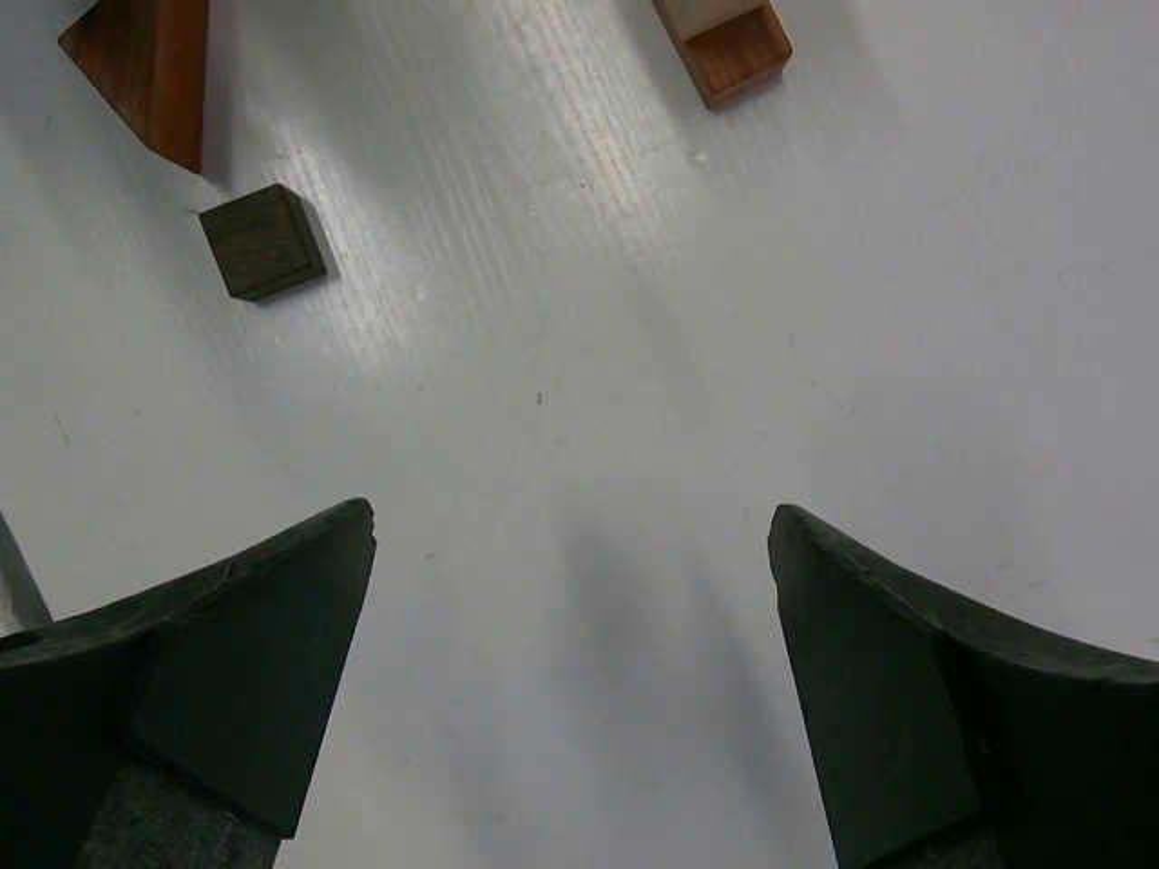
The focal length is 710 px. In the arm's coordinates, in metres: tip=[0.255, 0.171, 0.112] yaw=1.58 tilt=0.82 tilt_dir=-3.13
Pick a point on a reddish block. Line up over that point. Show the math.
Reddish block: at (143, 64)
Where the gripper would land: (583, 467)
Offset right in the image ≈ -0.133 m
Offset up in the image ≈ 0.127 m
Image right, in the arm's axes = (cos(yaw), sin(yaw)) = (cos(1.58), sin(1.58)) = (-0.009, 1.000)
Image up, in the arm's axes = (-sin(yaw), cos(yaw)) = (-1.000, -0.009)
Move = offset right * image right + offset up * image up = -0.133 * (-0.009, 1.000) + 0.127 * (-1.000, -0.009) = (-0.126, -0.134) m
Target = tip + move = (0.255, 0.171) + (-0.126, -0.134) = (0.129, 0.037) m
Length of the move = sqrt((-0.126)^2 + (-0.134)^2) = 0.184 m
Lined up before moving (within 0.02 m)? 0.184 >= 0.02, so no
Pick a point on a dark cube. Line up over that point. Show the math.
Dark cube: at (263, 239)
Where the gripper would land: (583, 467)
Offset right in the image ≈ -0.105 m
Offset up in the image ≈ 0.077 m
Image right, in the arm's axes = (cos(yaw), sin(yaw)) = (cos(1.58), sin(1.58)) = (-0.009, 1.000)
Image up, in the arm's axes = (-sin(yaw), cos(yaw)) = (-1.000, -0.009)
Move = offset right * image right + offset up * image up = -0.105 * (-0.009, 1.000) + 0.077 * (-1.000, -0.009) = (-0.076, -0.106) m
Target = tip + move = (0.255, 0.171) + (-0.076, -0.106) = (0.179, 0.065) m
Length of the move = sqrt((-0.076)^2 + (-0.106)^2) = 0.130 m
Lined up before moving (within 0.02 m)? 0.130 >= 0.02, so no
